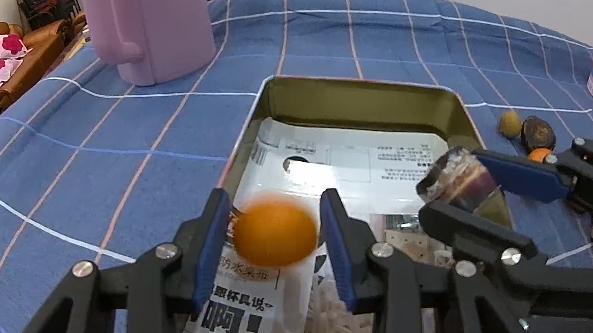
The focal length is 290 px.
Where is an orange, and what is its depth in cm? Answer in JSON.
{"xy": [274, 231], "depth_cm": 9.8}
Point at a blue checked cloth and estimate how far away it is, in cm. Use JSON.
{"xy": [95, 166], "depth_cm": 20.5}
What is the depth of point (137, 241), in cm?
15.1
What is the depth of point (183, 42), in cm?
31.5
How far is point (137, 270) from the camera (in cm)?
6.5
